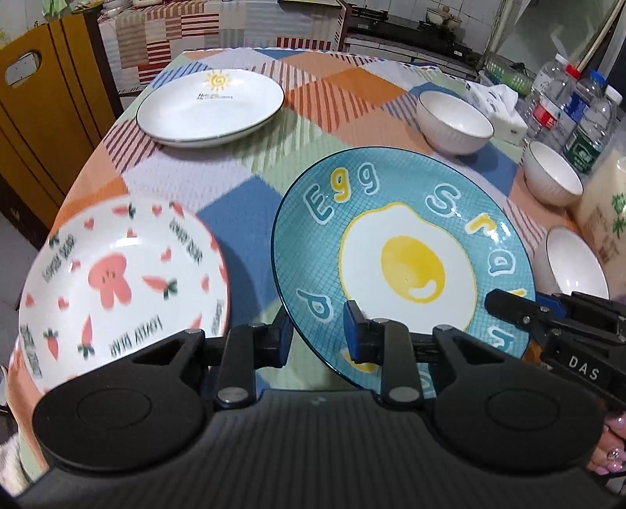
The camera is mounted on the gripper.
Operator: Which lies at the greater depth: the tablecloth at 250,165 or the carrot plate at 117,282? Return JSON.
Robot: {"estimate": "tablecloth"}
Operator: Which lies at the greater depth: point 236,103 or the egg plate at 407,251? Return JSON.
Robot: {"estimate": "point 236,103"}
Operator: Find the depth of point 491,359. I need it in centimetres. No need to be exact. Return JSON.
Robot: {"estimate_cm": 7}
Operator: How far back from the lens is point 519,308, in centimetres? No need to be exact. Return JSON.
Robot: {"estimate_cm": 16}
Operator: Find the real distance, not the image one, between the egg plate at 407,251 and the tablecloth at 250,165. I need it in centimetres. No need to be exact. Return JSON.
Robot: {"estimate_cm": 20}
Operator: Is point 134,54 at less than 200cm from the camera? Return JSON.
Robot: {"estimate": true}
